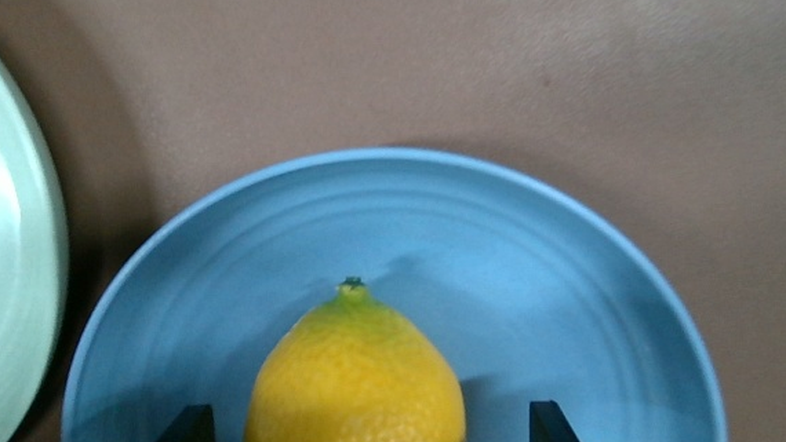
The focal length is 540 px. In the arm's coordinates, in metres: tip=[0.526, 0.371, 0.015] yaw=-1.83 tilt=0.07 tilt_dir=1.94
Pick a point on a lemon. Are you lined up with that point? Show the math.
Lemon: pixel (355, 427)
Spot straight below the gripper: (373, 409)
Gap right in the image ≈ 0.001 m
Gap up in the image ≈ 0.019 m (measured in the arm's xy plane; from this camera angle, the point appears below the landing spot)
Image right, in the arm's axes = (cos(yaw), sin(yaw)) = (cos(-1.83), sin(-1.83)) = (-0.256, -0.967)
Image up, in the arm's axes = (-sin(yaw), cos(yaw)) = (0.967, -0.256)
Move = gap right × image right + gap up × image up = 0.001 × (-0.256, -0.967) + 0.019 × (0.967, -0.256) = (0.018, -0.006) m
New position = tip + move = (0.526, 0.371) + (0.018, -0.006) = (0.544, 0.365) m
Length of the move = √(0.018² + (-0.006)²) = 0.019 m
Lined up (within 0.02 m)? 0.019 < 0.02, so yes
